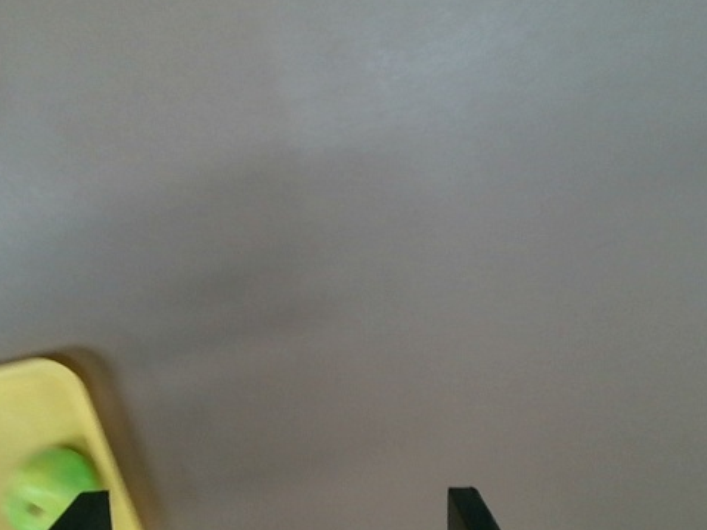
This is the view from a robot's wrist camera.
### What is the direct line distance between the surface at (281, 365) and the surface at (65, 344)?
approx. 211 mm

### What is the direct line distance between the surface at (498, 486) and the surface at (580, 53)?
approx. 413 mm

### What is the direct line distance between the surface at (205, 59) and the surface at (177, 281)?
approx. 195 mm

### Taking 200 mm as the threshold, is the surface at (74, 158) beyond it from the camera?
yes

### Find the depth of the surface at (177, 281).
approx. 520 mm

